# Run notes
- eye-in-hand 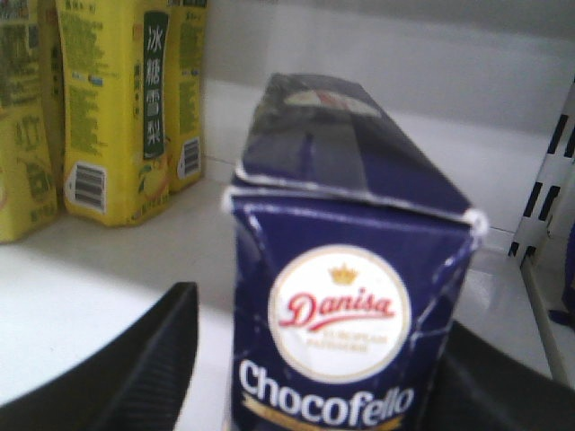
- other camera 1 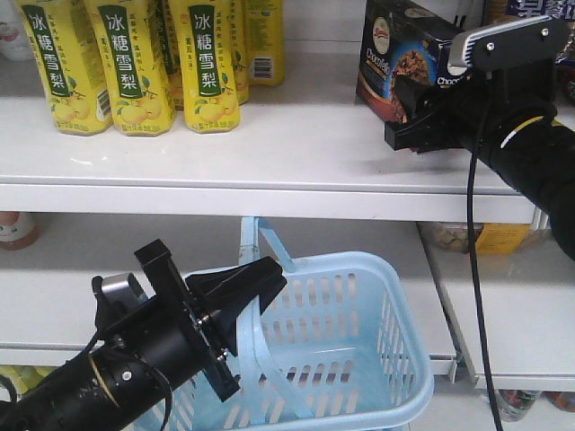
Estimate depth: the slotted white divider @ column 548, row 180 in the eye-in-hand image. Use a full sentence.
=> The camera is 12.5 inches from the slotted white divider @ column 548, row 180 in the eye-in-hand image.
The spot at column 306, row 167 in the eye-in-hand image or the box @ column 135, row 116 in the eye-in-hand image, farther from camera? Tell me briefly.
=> Probably the box @ column 135, row 116 in the eye-in-hand image.
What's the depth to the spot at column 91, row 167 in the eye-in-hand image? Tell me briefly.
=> That's 11.3 inches.
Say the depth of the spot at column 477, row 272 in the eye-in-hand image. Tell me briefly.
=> 12.2 inches or so.
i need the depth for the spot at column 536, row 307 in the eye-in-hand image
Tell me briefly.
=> Its depth is about 11.0 inches.
